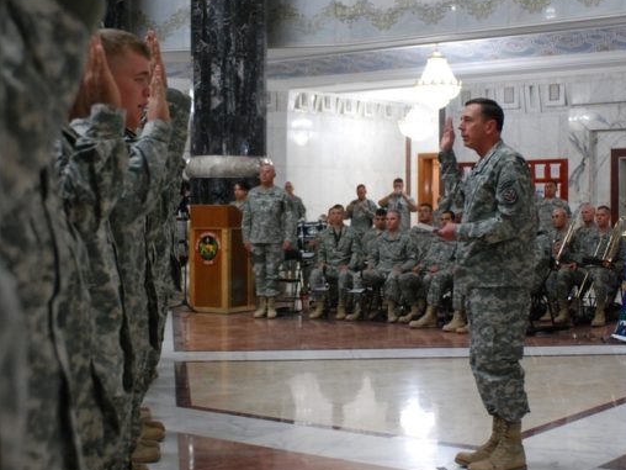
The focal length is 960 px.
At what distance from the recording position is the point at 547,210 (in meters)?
11.3

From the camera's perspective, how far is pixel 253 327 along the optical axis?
9.72m

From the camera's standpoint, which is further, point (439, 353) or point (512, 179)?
point (439, 353)

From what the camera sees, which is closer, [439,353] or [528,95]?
[439,353]

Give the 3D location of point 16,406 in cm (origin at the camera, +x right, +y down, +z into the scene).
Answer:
(-25, 15, 83)

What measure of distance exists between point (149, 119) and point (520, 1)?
1016 cm

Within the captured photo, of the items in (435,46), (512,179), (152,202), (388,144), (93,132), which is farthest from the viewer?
(388,144)

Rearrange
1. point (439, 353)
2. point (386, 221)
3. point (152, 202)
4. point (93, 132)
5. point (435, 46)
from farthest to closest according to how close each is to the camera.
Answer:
point (435, 46) → point (386, 221) → point (439, 353) → point (152, 202) → point (93, 132)

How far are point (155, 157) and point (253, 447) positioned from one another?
251cm

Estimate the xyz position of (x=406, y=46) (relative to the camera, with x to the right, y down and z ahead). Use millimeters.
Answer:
(1319, -2673, 13605)

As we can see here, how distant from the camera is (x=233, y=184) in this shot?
11657mm

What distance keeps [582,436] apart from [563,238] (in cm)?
561

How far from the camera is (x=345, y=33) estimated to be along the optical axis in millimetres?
13255

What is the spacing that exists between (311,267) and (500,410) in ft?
23.6

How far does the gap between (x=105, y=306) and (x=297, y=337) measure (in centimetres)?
668

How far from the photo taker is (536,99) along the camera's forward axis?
15.2 m

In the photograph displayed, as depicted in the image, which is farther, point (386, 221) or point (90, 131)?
point (386, 221)

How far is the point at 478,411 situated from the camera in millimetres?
5581

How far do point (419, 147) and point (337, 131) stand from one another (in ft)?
9.57

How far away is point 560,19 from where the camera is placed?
38.2ft

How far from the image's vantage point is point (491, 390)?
4.25 meters

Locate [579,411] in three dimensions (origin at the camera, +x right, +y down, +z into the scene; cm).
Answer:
(154, 102, 559)

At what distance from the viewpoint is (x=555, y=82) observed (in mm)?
15109
